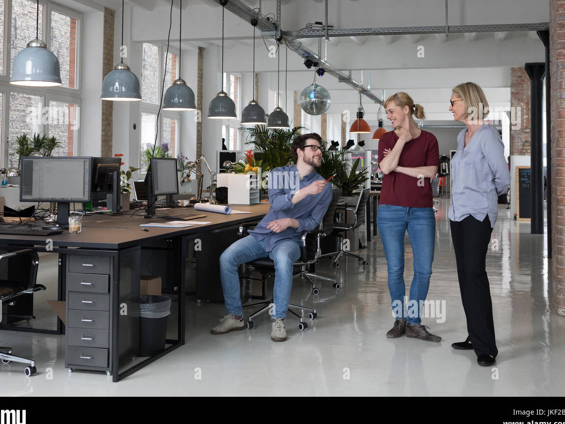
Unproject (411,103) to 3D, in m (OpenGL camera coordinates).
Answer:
(0.86, 0.72, -4.20)

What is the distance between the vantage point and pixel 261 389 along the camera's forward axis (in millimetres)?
3300

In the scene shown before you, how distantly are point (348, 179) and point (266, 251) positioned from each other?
4.84 meters

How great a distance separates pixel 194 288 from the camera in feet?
20.4

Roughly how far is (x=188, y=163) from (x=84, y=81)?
12.1 ft

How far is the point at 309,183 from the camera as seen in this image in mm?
4583

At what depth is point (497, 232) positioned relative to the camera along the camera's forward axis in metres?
12.0

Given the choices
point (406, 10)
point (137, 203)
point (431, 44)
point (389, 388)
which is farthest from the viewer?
point (431, 44)

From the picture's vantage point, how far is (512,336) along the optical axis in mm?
4435

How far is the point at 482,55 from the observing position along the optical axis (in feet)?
38.7

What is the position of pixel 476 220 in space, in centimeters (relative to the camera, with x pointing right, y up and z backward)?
(113, -5, -369)

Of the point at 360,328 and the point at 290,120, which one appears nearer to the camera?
the point at 360,328

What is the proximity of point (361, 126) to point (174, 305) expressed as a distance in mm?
9230

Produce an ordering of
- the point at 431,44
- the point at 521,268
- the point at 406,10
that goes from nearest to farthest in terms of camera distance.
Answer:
the point at 521,268 < the point at 406,10 < the point at 431,44

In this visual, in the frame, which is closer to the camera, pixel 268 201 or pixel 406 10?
pixel 268 201

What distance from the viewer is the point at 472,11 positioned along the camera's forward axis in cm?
876

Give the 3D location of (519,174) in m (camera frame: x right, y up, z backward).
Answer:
(5.29, 0.83, -14.15)

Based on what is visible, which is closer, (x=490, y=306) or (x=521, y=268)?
(x=490, y=306)

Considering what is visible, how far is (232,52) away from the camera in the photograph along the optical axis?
1349cm

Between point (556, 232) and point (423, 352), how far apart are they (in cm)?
192

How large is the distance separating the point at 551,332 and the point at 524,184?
34.2ft

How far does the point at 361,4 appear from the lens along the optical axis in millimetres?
9146

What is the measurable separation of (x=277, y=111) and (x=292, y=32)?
159 centimetres
